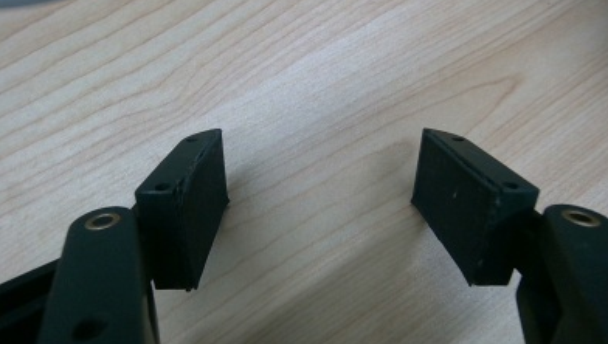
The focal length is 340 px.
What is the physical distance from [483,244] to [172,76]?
0.108m

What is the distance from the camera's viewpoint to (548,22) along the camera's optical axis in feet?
0.423

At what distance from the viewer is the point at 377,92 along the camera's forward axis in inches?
4.65

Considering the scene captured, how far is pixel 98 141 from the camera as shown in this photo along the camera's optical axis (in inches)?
4.35

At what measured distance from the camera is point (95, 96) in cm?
11.6

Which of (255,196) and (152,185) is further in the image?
(255,196)

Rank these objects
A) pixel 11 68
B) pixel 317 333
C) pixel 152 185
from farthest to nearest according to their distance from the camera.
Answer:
1. pixel 11 68
2. pixel 317 333
3. pixel 152 185

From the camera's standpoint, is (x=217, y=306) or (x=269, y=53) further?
(x=269, y=53)

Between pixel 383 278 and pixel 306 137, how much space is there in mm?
50

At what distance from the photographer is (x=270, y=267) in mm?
100

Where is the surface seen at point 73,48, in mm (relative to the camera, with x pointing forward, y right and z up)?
(121, -84, 45)

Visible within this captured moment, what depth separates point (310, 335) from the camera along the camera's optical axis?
0.094m

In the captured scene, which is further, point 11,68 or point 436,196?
point 11,68

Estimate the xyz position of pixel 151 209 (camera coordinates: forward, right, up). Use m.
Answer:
(0.066, -0.030, -0.007)

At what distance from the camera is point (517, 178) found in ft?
0.227

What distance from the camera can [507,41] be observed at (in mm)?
126

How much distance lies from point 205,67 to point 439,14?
0.091 m

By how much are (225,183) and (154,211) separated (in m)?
0.037

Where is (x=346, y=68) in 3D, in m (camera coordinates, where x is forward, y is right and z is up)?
(0.121, 0.015, 0.037)

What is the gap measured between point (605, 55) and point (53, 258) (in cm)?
20.1

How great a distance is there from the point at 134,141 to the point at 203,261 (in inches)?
2.15

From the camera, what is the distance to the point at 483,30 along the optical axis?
12.7cm

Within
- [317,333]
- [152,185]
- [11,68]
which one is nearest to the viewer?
[152,185]
